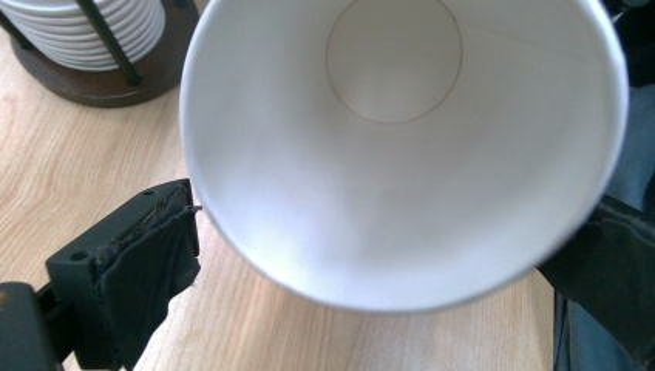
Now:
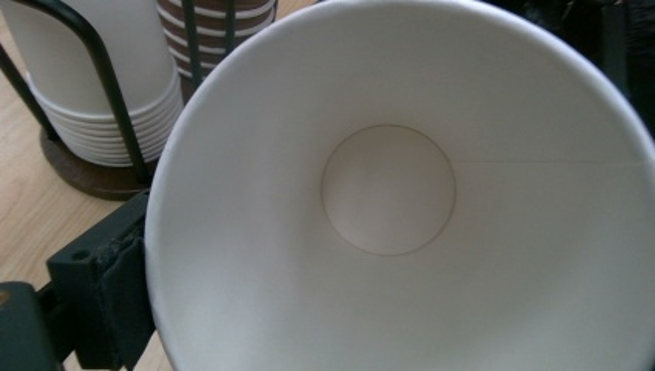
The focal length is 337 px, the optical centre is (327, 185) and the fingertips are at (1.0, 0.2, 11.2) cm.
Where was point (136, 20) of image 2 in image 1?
out of view
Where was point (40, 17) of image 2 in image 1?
out of view
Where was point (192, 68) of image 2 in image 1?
out of view
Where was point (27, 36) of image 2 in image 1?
out of view
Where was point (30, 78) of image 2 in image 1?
out of view
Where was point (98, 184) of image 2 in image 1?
[88, 92]
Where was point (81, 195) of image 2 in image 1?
[75, 106]
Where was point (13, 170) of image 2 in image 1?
[0, 88]
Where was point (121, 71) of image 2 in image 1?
out of view
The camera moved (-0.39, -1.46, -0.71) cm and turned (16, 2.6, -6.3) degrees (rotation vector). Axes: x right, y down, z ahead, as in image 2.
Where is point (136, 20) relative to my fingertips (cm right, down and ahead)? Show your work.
In image 1: out of view, so can't triangulate
Depth by eye ≈ 15.9 cm
Right of the camera = (x − centre x) × depth ÷ focal length = (136 − 327) × 15.9 ÷ 337 = -9.0 cm
Down from the camera = (y − centre y) × depth ÷ focal length = (20 − 185) × 15.9 ÷ 337 = -7.8 cm
From the fingertips = (right, down, depth) − fingertips = (-9.0, -7.8, 15.9) − (1.0, 0.2, 11.2) = (-10.0, -8.0, 4.7) cm
Is that point where the fingertips would close? no
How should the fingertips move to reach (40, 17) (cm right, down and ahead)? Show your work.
In image 1: out of view, so can't triangulate
Depth by eye ≈ 13.7 cm
Right of the camera ≈ -11.8 cm
Down from the camera ≈ -6.9 cm
From the fingertips = (right, down, depth) − fingertips = (-11.8, -6.9, 13.7) − (1.0, 0.2, 11.2) = (-12.8, -7.1, 2.5) cm
Is that point where the fingertips would close? no
